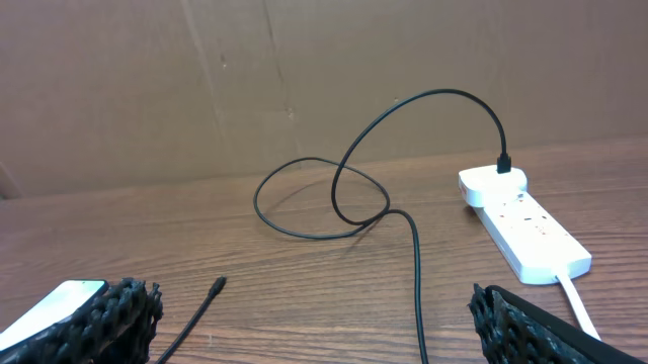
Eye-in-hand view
Does the surface at [287, 96] sit beyond the 300 millimeters mark from the camera? Return a boolean.
true
need distance the surface at [196, 88] to the surface at [287, 96]
In millimetres, please. A rough figure will do. Digits only.
177
what's the gap in depth from the surface at [223, 338] to the surface at [487, 93]
In millimetres, please. A rough figure will do. Digits only.
226
Which of the two, the surface at [235, 168] or the surface at [404, 109], is further from the camera?
surface at [235, 168]
Farther one, the surface at [196, 88] or the surface at [109, 187]?
surface at [109, 187]
What distance separates the surface at [487, 93] from the surface at [109, 187]? In millimetres, please. A rough figure will do. Digits only.
829
Please determine how far apart the surface at [404, 109] and the surface at [235, 168] are. In millimetres, please. A rough figure will do. Digits only.
358
